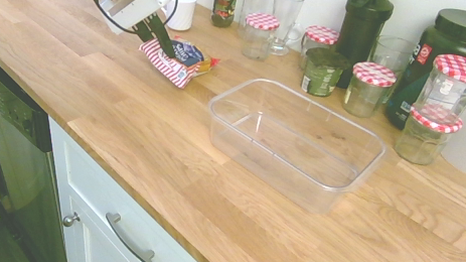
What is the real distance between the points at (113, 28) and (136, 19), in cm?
9.2
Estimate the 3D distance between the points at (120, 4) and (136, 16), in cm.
4.5
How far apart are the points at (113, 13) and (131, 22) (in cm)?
5.3
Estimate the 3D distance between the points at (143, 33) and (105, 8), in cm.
10.1
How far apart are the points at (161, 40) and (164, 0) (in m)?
0.097
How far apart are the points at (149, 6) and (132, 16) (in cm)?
6.5
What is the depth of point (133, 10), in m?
0.787
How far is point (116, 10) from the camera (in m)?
0.826
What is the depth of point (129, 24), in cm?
82.6
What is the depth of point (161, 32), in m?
0.799
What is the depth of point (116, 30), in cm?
86.8
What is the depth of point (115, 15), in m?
0.835
